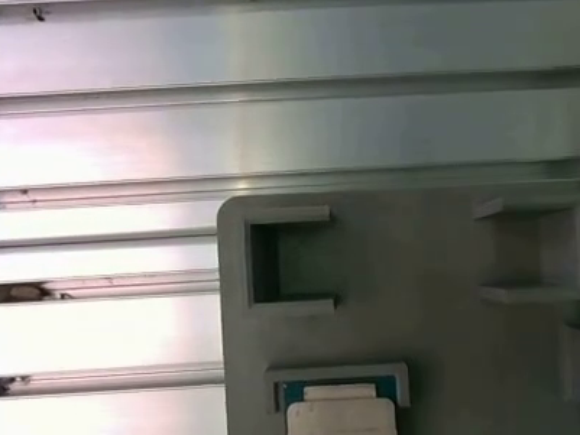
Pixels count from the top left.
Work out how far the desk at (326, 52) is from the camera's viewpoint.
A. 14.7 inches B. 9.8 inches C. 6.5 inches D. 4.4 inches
B.
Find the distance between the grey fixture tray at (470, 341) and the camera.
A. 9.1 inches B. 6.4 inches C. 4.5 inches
A.
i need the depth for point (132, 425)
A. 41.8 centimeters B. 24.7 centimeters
B.
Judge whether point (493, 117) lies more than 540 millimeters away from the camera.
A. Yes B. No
B.
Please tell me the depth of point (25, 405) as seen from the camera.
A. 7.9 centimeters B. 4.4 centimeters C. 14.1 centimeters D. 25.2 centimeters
D.
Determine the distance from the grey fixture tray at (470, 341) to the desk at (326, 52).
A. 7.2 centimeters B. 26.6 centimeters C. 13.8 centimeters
C.
